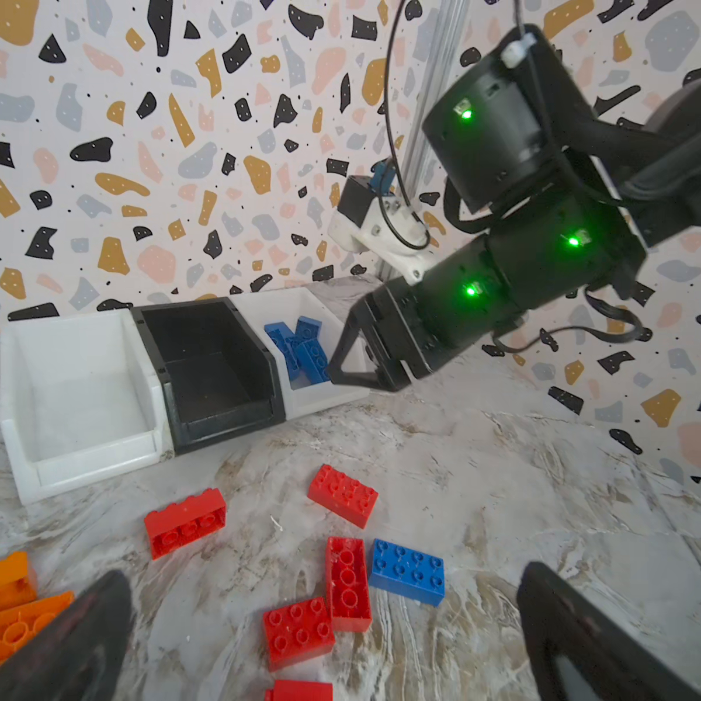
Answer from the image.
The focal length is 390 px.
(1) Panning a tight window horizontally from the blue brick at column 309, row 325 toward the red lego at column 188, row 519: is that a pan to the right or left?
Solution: left
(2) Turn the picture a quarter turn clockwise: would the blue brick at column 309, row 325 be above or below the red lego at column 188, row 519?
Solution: below
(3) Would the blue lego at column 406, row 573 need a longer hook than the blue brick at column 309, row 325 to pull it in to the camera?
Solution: no
